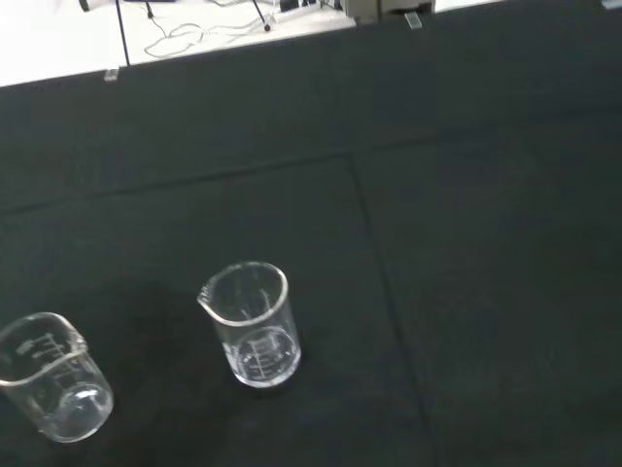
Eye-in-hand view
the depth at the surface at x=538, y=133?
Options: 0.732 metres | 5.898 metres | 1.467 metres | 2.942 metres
0.732 metres
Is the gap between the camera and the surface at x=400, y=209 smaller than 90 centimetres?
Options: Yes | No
Yes
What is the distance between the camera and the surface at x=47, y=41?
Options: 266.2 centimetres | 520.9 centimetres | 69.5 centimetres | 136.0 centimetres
266.2 centimetres
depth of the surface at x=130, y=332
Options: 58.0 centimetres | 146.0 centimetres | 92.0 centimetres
58.0 centimetres
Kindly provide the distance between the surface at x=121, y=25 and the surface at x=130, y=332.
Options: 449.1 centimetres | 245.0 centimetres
245.0 centimetres
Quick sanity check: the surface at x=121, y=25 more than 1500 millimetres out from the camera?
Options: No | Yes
Yes
